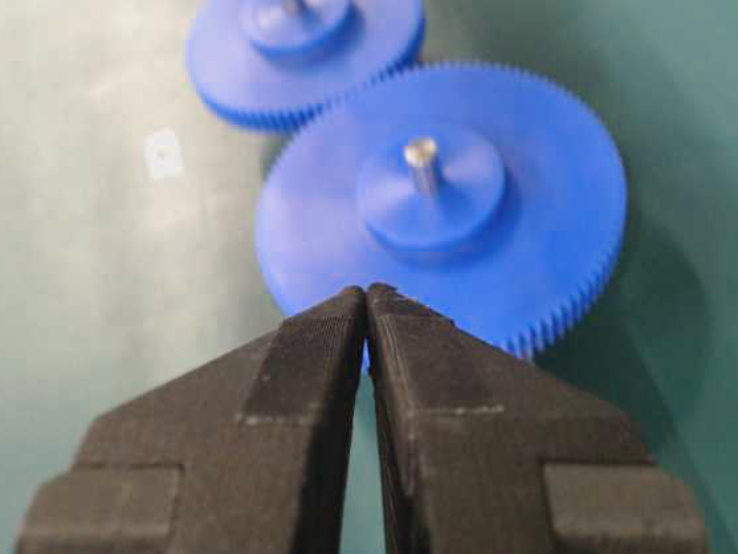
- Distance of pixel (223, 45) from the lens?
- 0.424 m
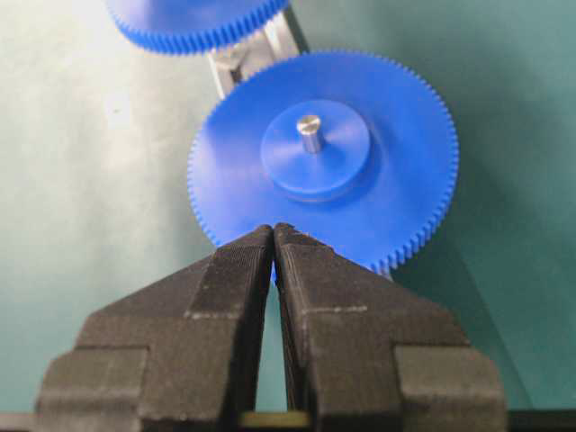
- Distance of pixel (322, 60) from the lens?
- 0.345 m
